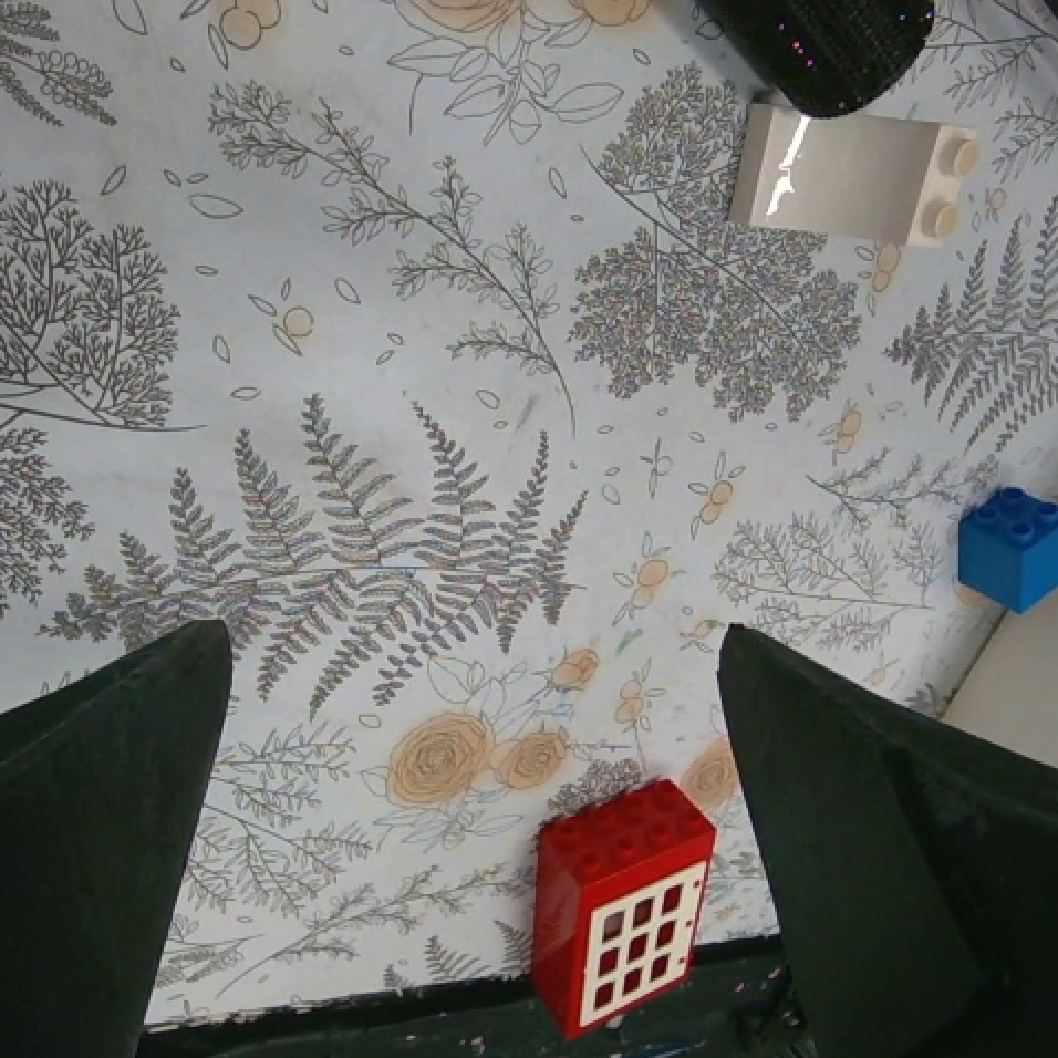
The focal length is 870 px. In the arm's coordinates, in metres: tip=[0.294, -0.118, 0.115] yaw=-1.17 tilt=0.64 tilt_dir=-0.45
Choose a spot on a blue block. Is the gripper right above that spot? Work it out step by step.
Blue block: at (1019, 536)
Spot straight below the gripper: (295, 458)
Offset right in the image ≈ 0.295 m
Offset up in the image ≈ -0.078 m
Image right, in the arm's axes = (cos(yaw), sin(yaw)) = (cos(-1.17), sin(-1.17)) = (0.390, -0.921)
Image up, in the arm's axes = (-sin(yaw), cos(yaw)) = (0.921, 0.390)
Move = offset right * image right + offset up * image up = 0.295 * (0.390, -0.921) + (-0.078) * (0.921, 0.390) = (0.043, -0.302) m
New position = tip + move = (0.294, -0.118) + (0.043, -0.302) = (0.337, -0.420) m
Length of the move = sqrt(0.043^2 + (-0.302)^2) = 0.305 m
Lined up (within 0.02 m)? 0.305 >= 0.02, so no
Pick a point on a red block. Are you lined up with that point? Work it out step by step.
Red block: at (625, 864)
Spot straight below the gripper: (295, 458)
Offset right in the image ≈ 0.102 m
Offset up in the image ≈ -0.174 m
Image right, in the arm's axes = (cos(yaw), sin(yaw)) = (cos(-1.17), sin(-1.17)) = (0.390, -0.921)
Image up, in the arm's axes = (-sin(yaw), cos(yaw)) = (0.921, 0.390)
Move = offset right * image right + offset up * image up = 0.102 * (0.390, -0.921) + (-0.174) * (0.921, 0.390) = (-0.120, -0.162) m
New position = tip + move = (0.294, -0.118) + (-0.120, -0.162) = (0.174, -0.280) m
Length of the move = sqrt((-0.120)^2 + (-0.162)^2) = 0.202 m
Lined up (within 0.02 m)? 0.202 >= 0.02, so no
